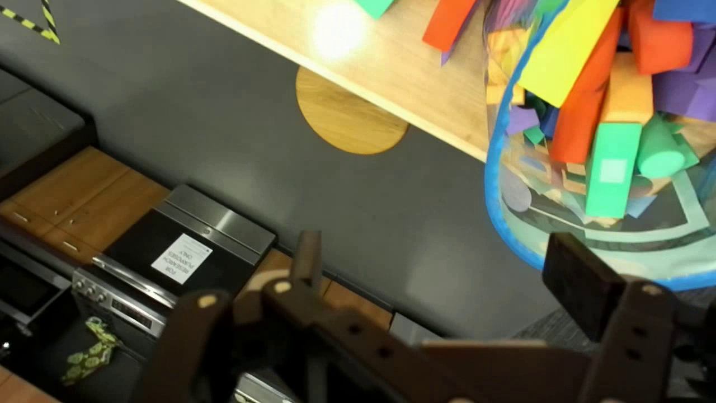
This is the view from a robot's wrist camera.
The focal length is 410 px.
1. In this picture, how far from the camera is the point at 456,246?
218.1 cm
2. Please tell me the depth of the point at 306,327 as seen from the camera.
9.3 cm
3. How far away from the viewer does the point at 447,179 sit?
193.0 cm
